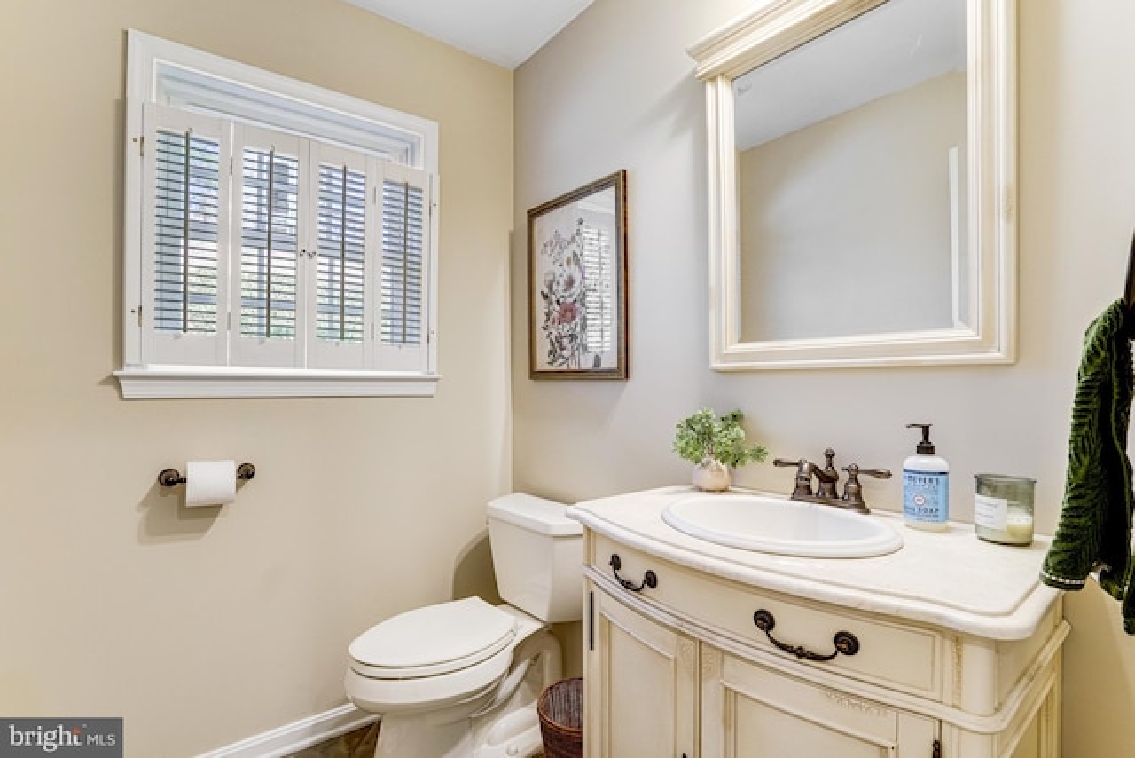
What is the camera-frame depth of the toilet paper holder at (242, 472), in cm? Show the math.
Edge pixels: (157, 478), (255, 472)
Actual size parallel to the image plane ≈ 28.4 cm
Size in pixels = √((255 - 157)² + (478 - 472)²) = 98 px
Focal length ≈ 550 px
Depth = focal length · actual size / size in pixels = 550 · 28.4 / 98 = 159.4 cm
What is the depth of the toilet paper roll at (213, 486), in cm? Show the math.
Edge pixels: (184, 483), (237, 483)
Actual size parallel to the image plane ≈ 15.2 cm
Size in pixels = 237 - 184 = 53 px
Depth = focal length · actual size / size in pixels = 550 · 15.2 / 53 = 157.7 cm
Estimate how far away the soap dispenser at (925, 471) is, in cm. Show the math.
Edge pixels: (926, 423), (925, 530)
Actual size parallel to the image plane ≈ 20.0 cm
Size in pixels = √((926 - 925)² + (530 - 423)²) = 107 px
Depth = focal length · actual size / size in pixels = 550 · 20.0 / 107 = 102.8 cm
